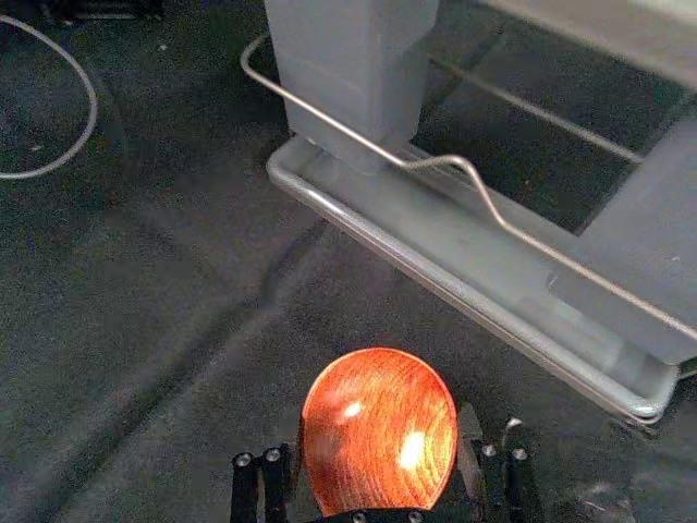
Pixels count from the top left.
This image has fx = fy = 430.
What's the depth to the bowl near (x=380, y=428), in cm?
It's roughly 18.6 centimetres from the lens.
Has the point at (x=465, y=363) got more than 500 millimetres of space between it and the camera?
No
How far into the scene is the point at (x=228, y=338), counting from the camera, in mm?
The depth is 226 millimetres.
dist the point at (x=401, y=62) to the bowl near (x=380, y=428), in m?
Best guess: 0.153 metres.
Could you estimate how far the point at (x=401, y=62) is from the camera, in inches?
Looks like 6.7 inches.
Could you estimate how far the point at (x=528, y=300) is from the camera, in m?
The point at (x=528, y=300) sits about 0.224 metres away.
